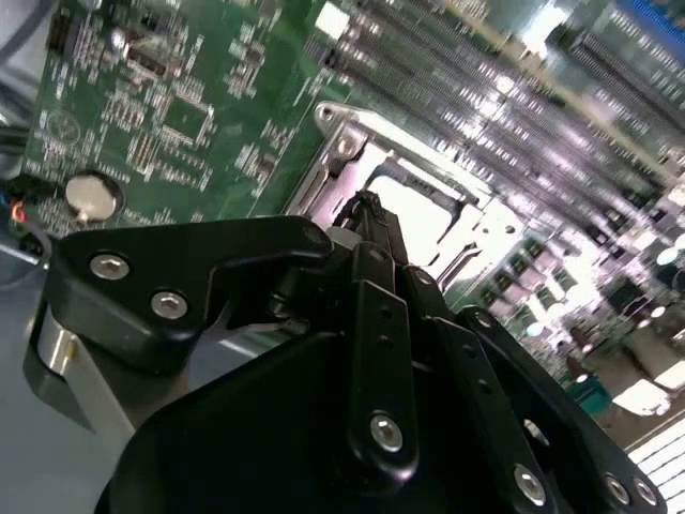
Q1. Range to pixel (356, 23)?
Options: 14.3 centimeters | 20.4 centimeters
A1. 14.3 centimeters

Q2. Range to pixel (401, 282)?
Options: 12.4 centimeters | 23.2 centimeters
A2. 12.4 centimeters

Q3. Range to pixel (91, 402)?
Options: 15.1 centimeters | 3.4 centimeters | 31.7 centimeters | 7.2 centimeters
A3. 7.2 centimeters

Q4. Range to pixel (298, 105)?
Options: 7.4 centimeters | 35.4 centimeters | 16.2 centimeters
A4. 16.2 centimeters

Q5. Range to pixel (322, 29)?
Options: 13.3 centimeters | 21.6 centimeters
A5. 13.3 centimeters

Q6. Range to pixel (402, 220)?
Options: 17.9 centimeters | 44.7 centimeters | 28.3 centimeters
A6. 17.9 centimeters

